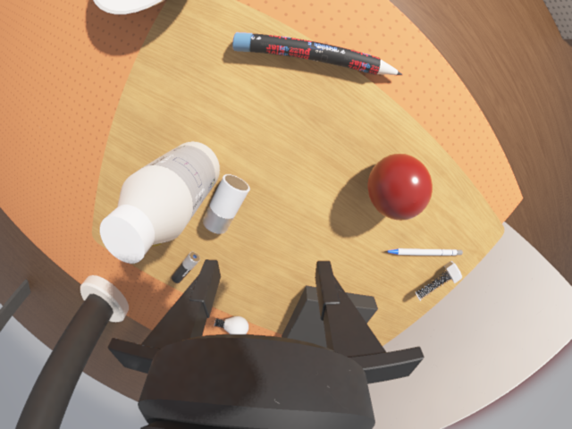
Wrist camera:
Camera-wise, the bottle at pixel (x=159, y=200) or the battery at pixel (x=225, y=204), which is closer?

The bottle.

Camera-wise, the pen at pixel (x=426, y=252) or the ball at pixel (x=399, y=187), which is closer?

The ball.

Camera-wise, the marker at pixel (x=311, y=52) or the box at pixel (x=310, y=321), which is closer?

The marker.

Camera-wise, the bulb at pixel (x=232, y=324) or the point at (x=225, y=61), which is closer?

The point at (x=225, y=61).

